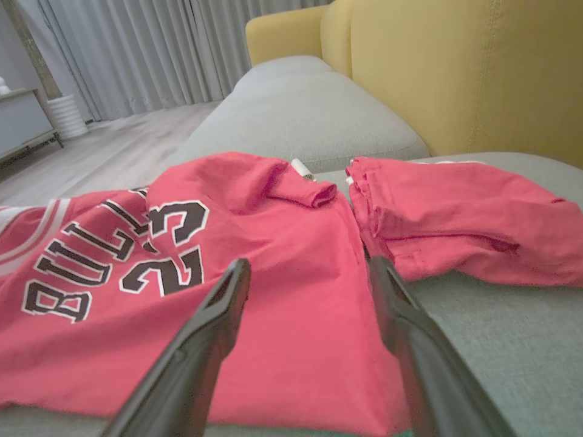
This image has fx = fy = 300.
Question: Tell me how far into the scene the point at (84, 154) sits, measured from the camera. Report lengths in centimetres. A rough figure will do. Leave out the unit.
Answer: 230

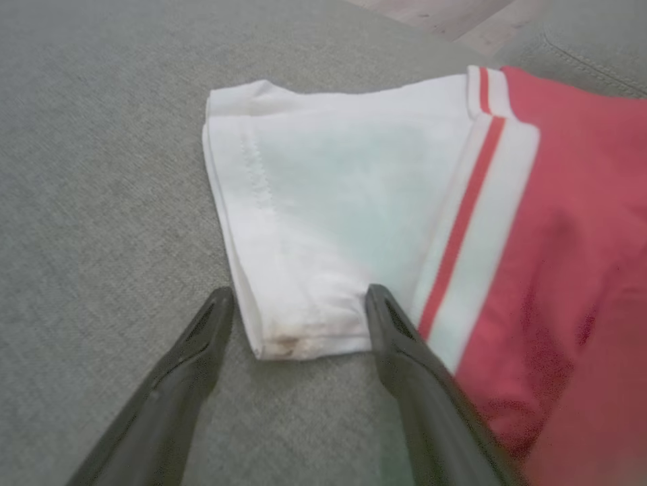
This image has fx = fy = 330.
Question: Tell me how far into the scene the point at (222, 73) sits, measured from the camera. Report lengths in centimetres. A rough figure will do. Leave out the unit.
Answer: 18

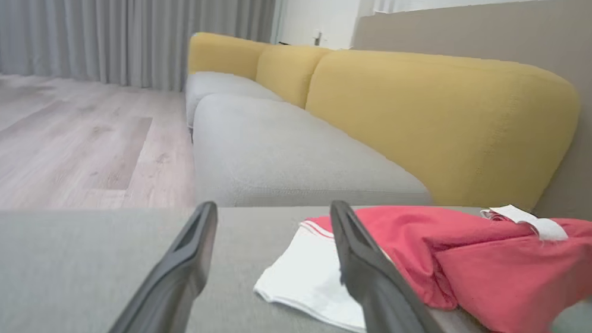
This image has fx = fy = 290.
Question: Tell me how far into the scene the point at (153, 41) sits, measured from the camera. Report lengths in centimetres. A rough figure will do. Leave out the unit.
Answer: 304

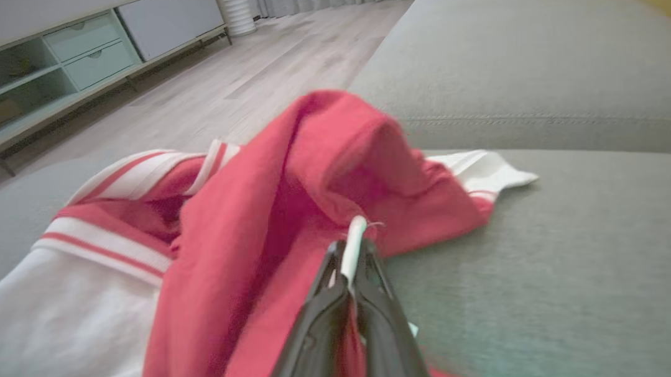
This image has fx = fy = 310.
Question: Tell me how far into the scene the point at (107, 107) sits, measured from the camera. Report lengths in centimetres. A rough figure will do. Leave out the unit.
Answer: 204

